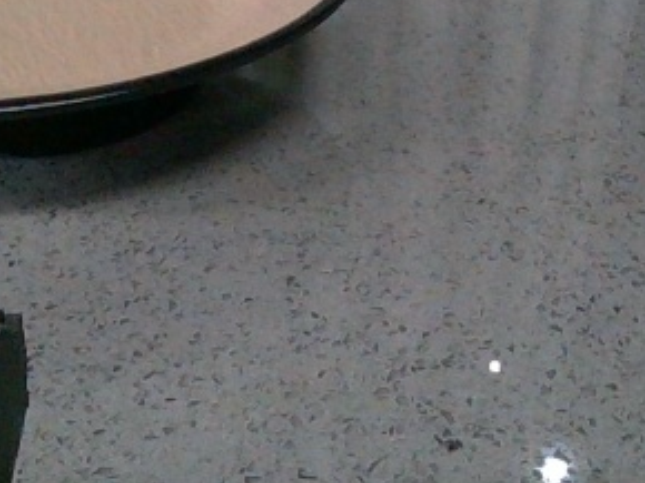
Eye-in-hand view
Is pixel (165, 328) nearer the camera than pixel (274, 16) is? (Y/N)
Y
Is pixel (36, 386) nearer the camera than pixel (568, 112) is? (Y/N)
Y
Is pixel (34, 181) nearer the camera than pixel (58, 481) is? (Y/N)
N
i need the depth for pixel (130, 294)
22.6 centimetres or so.
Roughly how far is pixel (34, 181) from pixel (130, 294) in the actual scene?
It comes to 6.4 centimetres.
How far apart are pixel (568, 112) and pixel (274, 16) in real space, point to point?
roughly 11.0 centimetres
